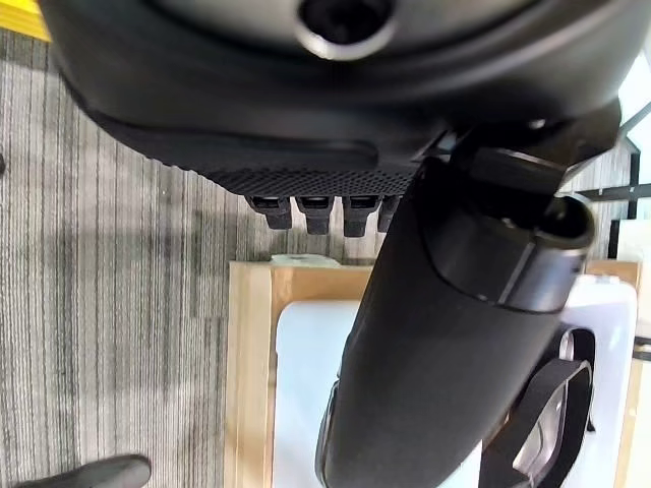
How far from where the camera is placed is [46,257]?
449mm

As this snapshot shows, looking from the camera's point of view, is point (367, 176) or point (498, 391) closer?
point (498, 391)

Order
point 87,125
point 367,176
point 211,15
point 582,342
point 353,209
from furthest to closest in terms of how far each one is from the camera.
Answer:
point 87,125 → point 582,342 → point 353,209 → point 367,176 → point 211,15

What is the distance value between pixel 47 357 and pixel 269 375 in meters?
0.334

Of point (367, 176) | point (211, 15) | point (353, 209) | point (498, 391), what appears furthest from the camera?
point (353, 209)

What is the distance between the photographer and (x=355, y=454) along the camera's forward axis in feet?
0.246

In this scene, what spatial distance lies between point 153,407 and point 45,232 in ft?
1.047

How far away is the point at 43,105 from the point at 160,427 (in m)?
0.530

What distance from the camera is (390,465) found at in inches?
2.88

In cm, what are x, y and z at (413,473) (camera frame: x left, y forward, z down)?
(-1.7, 7.3, 5.1)

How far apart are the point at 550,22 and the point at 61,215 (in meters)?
0.605

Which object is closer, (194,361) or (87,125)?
(87,125)

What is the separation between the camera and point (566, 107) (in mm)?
48

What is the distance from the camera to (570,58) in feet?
0.135

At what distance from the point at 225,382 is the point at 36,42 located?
61.0 cm

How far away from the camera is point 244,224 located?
0.588m

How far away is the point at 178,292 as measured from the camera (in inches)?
21.14

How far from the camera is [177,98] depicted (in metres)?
0.048

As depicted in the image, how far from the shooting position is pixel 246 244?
0.593 metres

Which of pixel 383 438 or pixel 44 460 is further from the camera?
pixel 44 460

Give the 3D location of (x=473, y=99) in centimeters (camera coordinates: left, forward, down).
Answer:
(-2.0, 4.7, -2.4)

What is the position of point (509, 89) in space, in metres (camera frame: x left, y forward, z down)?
(-0.024, 0.045, -0.024)

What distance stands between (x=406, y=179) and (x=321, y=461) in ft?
0.268
